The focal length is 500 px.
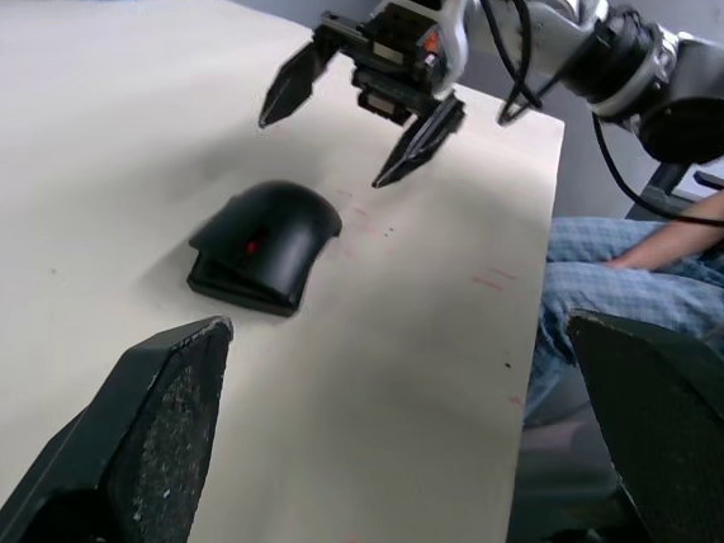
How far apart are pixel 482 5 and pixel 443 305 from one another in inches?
7.09

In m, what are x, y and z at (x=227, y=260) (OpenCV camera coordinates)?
(-0.065, -0.006, 0.246)

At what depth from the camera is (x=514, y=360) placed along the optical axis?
274 millimetres

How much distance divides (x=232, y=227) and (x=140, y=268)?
5.7 cm

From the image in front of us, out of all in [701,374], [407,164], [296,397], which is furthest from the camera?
[407,164]

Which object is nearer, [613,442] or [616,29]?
[613,442]

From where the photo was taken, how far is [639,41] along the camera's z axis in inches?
12.69

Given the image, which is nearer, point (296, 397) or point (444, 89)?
point (296, 397)

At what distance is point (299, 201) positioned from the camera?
0.962ft

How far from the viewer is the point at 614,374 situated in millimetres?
87

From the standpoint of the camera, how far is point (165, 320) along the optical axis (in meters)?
0.241

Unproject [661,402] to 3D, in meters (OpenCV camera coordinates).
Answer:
(0.044, 0.019, 0.073)

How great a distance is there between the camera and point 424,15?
28.7 centimetres

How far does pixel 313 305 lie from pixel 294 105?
0.131m

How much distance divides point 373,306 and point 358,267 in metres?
0.038

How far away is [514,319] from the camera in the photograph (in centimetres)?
30.4

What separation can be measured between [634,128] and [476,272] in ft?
0.515

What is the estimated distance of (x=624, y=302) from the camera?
2.705ft

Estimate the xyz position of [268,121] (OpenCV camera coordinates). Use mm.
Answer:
(-55, -91, 301)

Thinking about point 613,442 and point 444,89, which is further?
point 444,89

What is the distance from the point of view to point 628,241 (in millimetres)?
923

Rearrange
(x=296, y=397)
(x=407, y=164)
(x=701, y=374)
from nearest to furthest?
1. (x=701, y=374)
2. (x=296, y=397)
3. (x=407, y=164)

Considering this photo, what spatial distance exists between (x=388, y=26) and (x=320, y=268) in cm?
14.7
